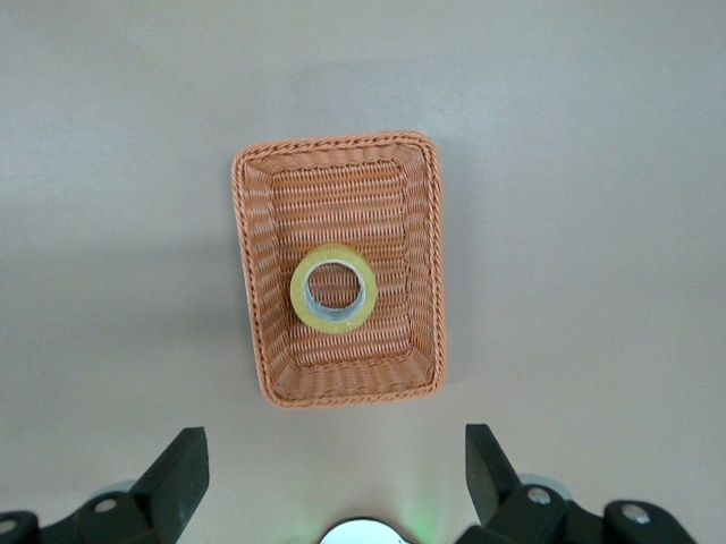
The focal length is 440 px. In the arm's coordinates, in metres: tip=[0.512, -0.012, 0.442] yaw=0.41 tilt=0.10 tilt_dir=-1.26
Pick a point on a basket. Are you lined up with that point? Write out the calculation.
Basket: pixel (361, 192)
Where the gripper would land: (357, 248)
Error right in the picture ~ 0.007 m
Error up in the picture ~ 0.073 m
Picture right, in the arm's axes = (cos(yaw), sin(yaw)) = (cos(0.41), sin(0.41)) = (0.917, 0.399)
Picture up, in the arm's axes = (-sin(yaw), cos(yaw)) = (-0.399, 0.917)
Move = error right * picture right + error up * picture up = 0.007 * (0.917, 0.399) + 0.073 * (-0.399, 0.917) = (-0.023, 0.070) m
Target = tip + move = (0.512, -0.012) + (-0.023, 0.070) = (0.489, 0.058) m
Length of the move = sqrt((-0.023)**2 + 0.070**2) = 0.074 m
Lined up (within 0.02 m)? 0.074 >= 0.02, so no
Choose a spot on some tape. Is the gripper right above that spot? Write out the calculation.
Tape: pixel (326, 320)
Where the gripper would land: (357, 248)
Error right in the picture ~ -0.043 m
Error up in the picture ~ -0.094 m
Picture right, in the arm's axes = (cos(yaw), sin(yaw)) = (cos(0.41), sin(0.41)) = (0.917, 0.399)
Picture up, in the arm's axes = (-sin(yaw), cos(yaw)) = (-0.399, 0.917)
Move = error right * picture right + error up * picture up = -0.043 * (0.917, 0.399) + (-0.094) * (-0.399, 0.917) = (-0.002, -0.103) m
Target = tip + move = (0.512, -0.012) + (-0.002, -0.103) = (0.510, -0.115) m
Length of the move = sqrt((-0.002)**2 + (-0.103)**2) = 0.103 m
Lined up (within 0.02 m)? 0.103 >= 0.02, so no
